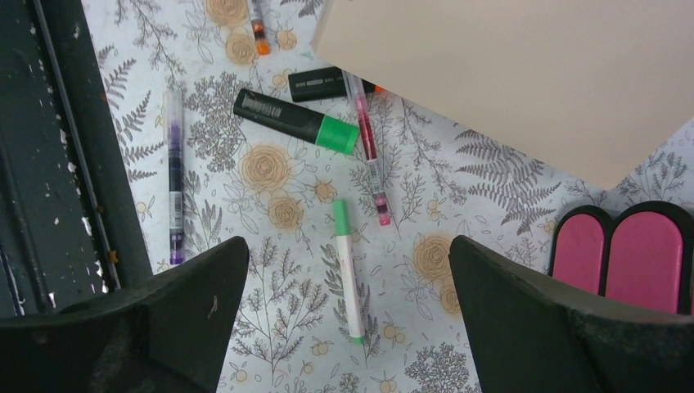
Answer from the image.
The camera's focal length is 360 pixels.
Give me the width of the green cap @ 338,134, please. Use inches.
1.3 inches

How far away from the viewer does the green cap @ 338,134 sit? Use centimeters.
29.7 centimeters

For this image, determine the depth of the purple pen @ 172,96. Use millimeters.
284 millimeters

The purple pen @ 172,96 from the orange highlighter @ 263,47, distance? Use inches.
3.4 inches

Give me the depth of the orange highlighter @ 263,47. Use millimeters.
303 millimeters

